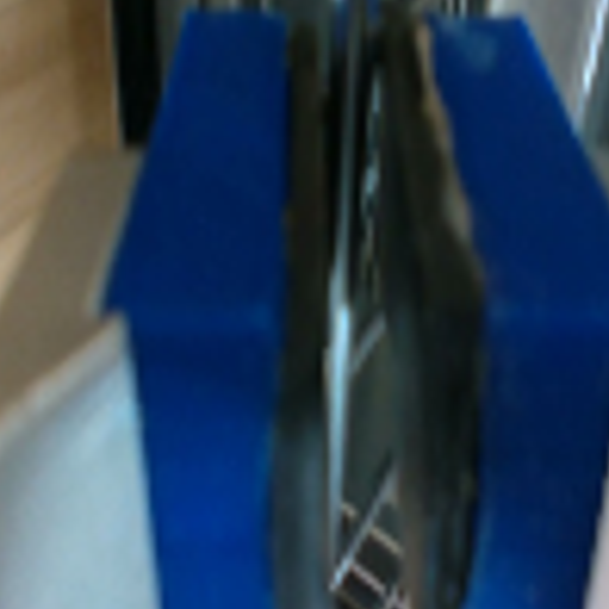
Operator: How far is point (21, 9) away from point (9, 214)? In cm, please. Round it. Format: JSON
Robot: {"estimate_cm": 3}
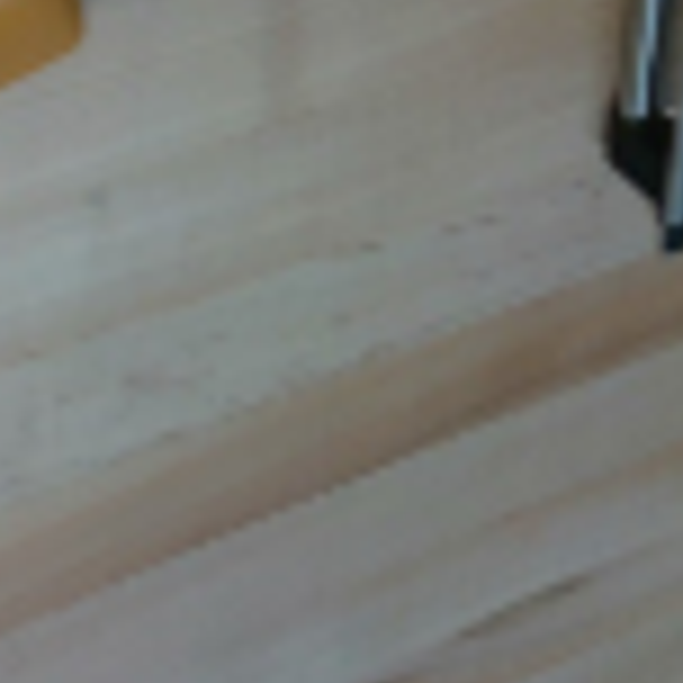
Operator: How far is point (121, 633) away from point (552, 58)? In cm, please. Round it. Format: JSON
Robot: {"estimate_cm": 21}
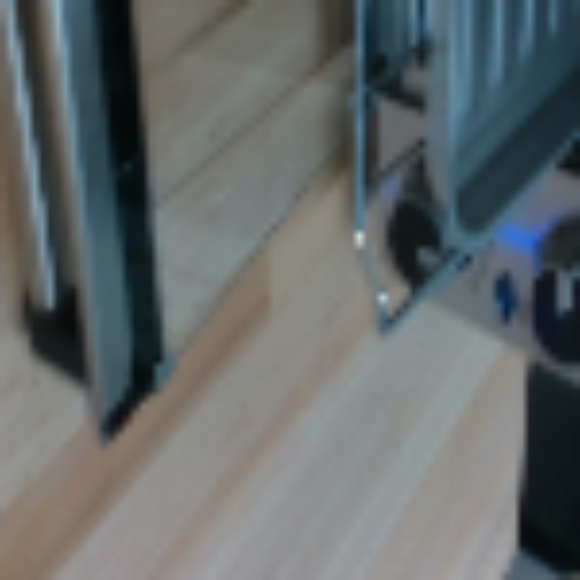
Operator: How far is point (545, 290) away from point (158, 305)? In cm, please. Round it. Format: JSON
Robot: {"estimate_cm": 16}
